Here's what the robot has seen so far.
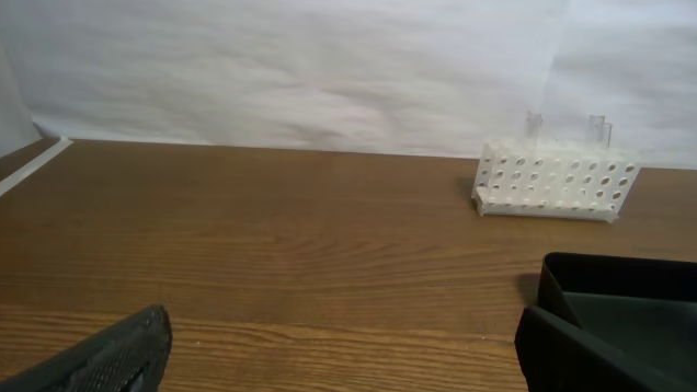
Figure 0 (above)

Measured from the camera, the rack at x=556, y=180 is 17.7 inches away.
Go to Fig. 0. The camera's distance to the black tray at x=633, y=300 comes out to 13.6 inches.
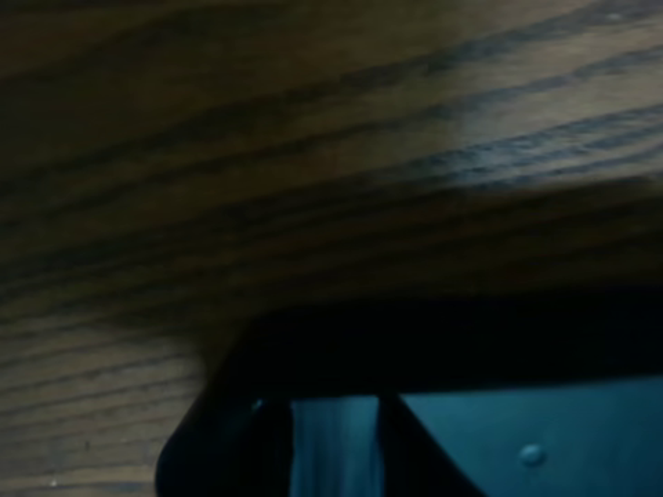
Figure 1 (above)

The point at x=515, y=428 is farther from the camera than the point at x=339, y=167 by 1.0 inches.
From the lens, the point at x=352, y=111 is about 3.9 inches away.
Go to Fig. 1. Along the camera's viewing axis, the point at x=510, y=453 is 5.2 inches out.
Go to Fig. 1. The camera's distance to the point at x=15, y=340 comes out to 4.6 inches.
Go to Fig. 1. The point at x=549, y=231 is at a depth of 4.4 inches.
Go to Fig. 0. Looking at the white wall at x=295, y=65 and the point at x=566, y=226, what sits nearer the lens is the point at x=566, y=226.
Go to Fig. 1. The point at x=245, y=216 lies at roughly 4.2 inches from the camera.
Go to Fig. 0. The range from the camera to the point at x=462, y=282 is 14.2 inches.
